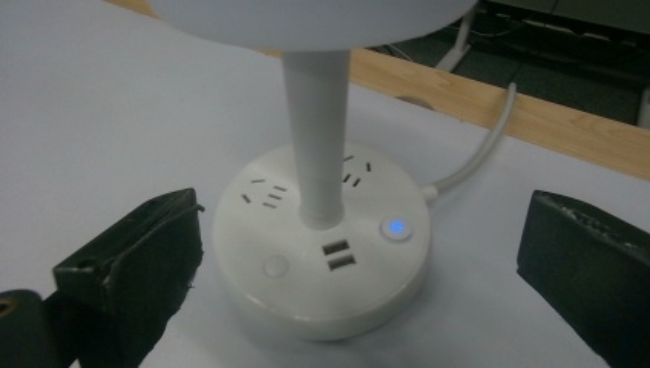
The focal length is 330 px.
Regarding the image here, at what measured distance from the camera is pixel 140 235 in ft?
0.214

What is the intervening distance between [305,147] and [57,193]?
0.654 ft

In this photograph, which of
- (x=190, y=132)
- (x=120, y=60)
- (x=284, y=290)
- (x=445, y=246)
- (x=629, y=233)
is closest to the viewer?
(x=629, y=233)

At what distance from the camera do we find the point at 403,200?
0.186 metres

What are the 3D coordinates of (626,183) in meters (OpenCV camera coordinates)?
(0.211, 0.000, 0.232)

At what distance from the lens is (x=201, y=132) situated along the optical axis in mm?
266

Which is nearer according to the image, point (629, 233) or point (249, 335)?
point (629, 233)

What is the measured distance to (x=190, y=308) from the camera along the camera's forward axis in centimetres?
17.6

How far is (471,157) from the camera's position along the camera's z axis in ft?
0.820

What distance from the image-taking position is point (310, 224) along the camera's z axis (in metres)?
0.172

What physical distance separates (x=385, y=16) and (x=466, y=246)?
0.169m

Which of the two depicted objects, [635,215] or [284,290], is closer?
[284,290]

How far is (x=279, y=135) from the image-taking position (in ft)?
0.865

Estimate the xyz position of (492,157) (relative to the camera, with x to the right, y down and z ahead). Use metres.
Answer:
(0.125, -0.020, 0.247)

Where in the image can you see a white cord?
(480,154)

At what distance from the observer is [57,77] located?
1.040 ft

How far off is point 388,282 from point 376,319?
0.057ft

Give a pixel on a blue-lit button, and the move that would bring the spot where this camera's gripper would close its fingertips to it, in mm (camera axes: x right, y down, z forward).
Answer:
[396, 227], offset (28, 16, 61)

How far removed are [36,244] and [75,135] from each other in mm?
101
